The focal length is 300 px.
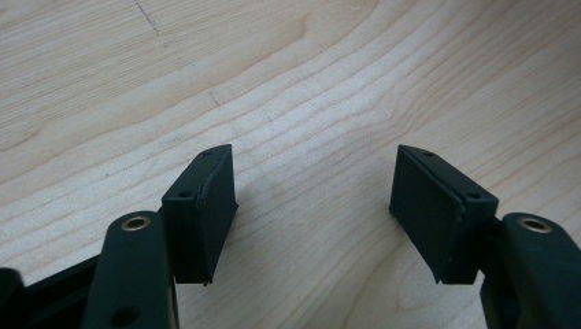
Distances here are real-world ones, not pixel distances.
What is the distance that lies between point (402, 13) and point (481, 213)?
0.434 ft

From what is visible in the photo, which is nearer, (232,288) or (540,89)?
(232,288)

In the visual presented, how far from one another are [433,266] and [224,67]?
0.12 metres

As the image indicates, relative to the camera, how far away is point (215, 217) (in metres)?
0.08

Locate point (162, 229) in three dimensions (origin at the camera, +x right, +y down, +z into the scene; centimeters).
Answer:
(-2.8, 1.4, 6.4)

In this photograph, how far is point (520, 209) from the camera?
0.352ft

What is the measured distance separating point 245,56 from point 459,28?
0.364 feet

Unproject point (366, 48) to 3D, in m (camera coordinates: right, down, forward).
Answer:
(0.037, -0.057, 0.145)

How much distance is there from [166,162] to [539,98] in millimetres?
163

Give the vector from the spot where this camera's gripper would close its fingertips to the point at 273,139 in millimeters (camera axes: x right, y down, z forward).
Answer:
(-17, -12, 10)

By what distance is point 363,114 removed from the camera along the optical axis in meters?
0.13

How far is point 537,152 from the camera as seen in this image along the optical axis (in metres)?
0.12

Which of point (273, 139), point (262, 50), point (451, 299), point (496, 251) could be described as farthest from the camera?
point (262, 50)

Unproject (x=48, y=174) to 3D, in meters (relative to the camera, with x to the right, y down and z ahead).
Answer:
(-0.093, 0.004, 0.113)

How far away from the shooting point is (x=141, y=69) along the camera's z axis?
13.9 cm

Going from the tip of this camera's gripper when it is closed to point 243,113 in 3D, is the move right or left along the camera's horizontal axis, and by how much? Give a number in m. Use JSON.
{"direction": "left", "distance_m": 0.030}

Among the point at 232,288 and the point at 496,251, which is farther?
the point at 232,288

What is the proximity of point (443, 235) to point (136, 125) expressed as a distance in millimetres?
119

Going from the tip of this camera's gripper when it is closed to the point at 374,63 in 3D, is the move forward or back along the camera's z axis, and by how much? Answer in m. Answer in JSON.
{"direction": "forward", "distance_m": 0.029}

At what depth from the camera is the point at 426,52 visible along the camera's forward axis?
14.4 centimetres

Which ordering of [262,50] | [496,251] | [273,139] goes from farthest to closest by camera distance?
1. [262,50]
2. [273,139]
3. [496,251]

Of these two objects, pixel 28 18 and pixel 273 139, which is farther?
pixel 28 18

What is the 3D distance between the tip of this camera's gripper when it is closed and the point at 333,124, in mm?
24

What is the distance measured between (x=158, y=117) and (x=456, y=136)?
0.12 meters

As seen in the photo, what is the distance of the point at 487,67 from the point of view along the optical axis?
140mm

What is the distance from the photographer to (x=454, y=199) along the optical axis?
0.07 meters

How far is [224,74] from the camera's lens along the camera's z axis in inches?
5.40
